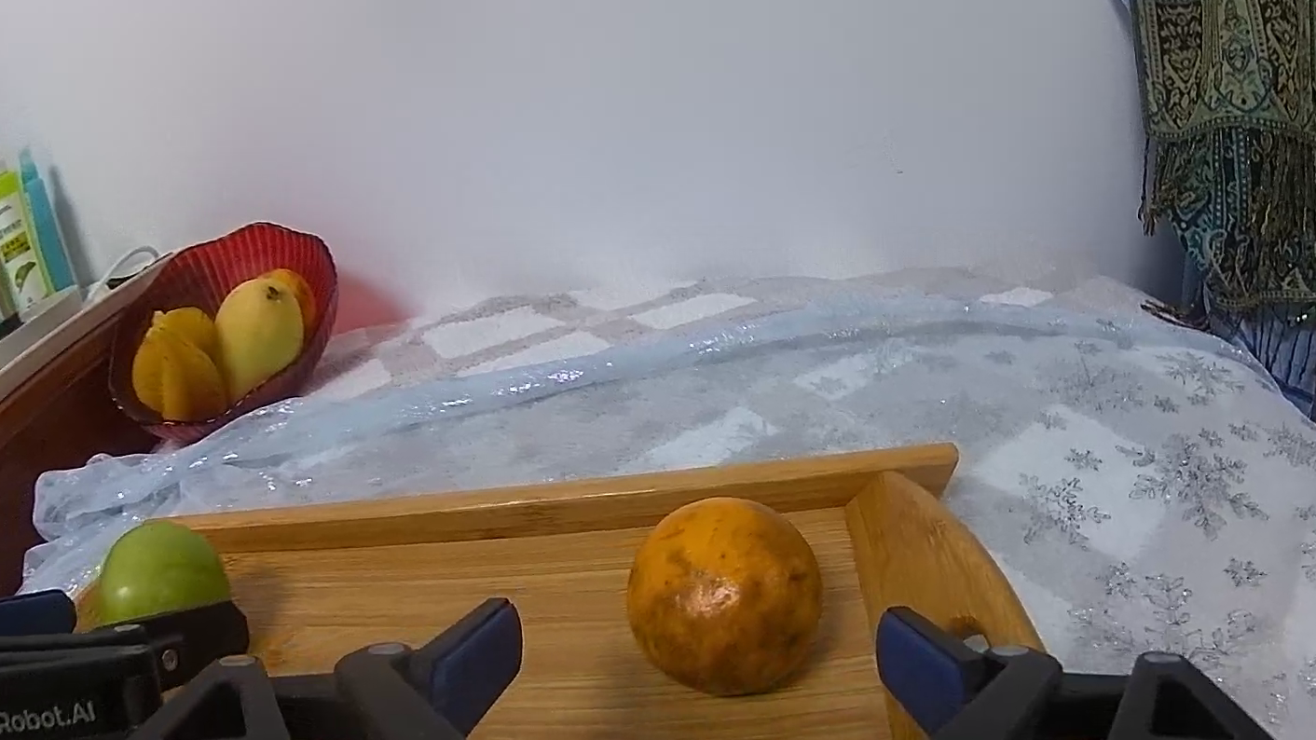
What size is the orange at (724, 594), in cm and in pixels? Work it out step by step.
Real span ≈ 5.3 cm
Edge pixels: (724, 498), (724, 696)
Span in the image = 696 - 498 = 198 px
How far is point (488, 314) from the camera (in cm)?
55.6
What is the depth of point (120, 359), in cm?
42.3
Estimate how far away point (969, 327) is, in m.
0.40
